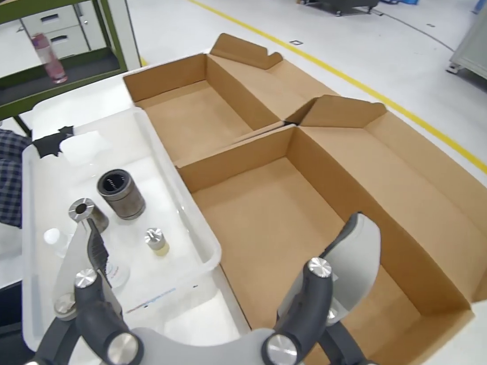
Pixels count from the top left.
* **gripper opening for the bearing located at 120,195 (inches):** 1.9
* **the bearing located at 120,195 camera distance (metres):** 0.300
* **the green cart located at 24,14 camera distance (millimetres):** 653
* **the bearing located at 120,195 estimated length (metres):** 0.084
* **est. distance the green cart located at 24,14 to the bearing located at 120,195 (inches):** 36.1
